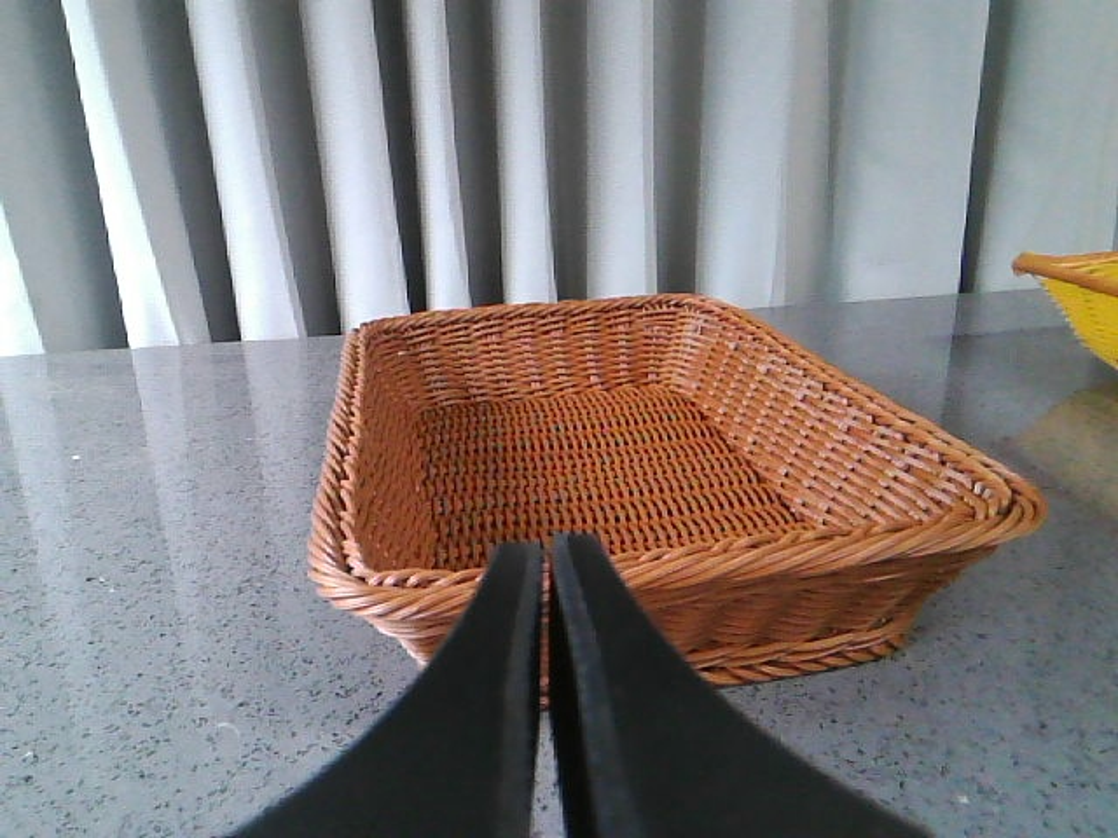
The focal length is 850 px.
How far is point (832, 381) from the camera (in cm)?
40.0
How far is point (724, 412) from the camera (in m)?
0.489
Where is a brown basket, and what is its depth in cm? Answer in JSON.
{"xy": [774, 507], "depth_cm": 39.9}
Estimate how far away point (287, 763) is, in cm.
27.0
